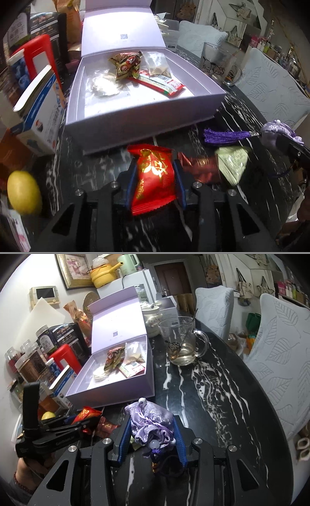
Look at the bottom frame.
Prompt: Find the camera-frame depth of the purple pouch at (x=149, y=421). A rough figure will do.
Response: around 0.11 m

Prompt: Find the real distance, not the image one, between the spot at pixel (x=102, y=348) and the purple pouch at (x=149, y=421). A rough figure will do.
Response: around 0.39 m

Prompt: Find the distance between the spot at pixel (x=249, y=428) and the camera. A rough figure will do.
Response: around 0.14 m

